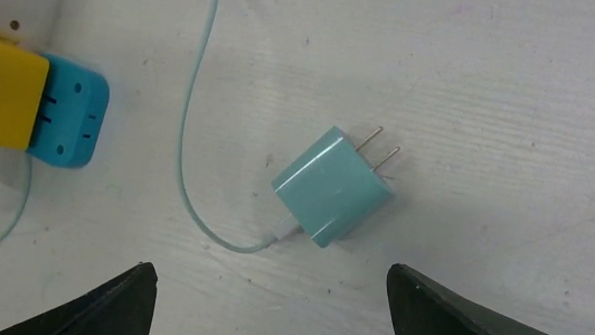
Versus the blue block at (76, 96), is the teal plug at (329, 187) further right or further left in the image? right
Compared to the teal plug, is the blue block at (76, 96) down or up on screen? up
